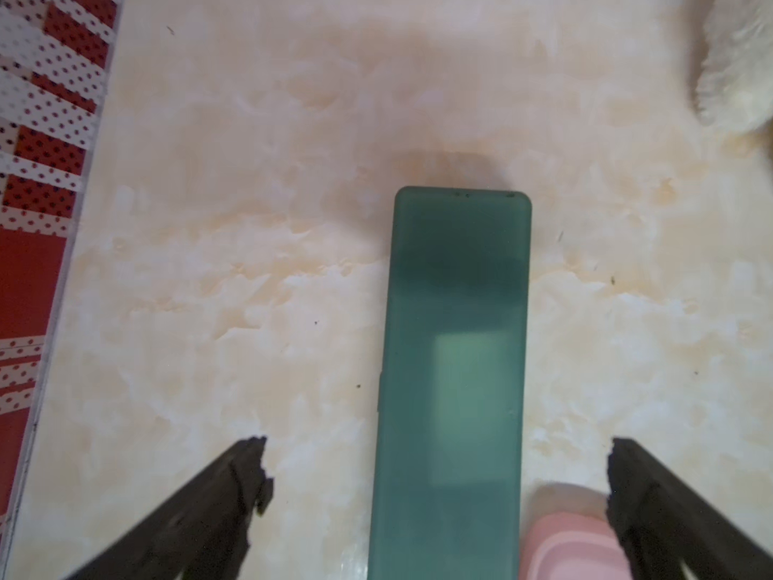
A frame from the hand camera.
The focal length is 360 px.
the dark green case at x=454, y=327 L-R distance from jaws (cm; use signs: + is right):
+1.1
gripper-frame vertical shift to the pink case at x=568, y=544 (cm; positive means up):
-10.1
the pink case at x=568, y=544 offset left or right of the fingertips (cm; use signs: + is right):
+6.4
jaw tips to the pink case at x=568, y=544 forward along the gripper's axis (cm):
3.1
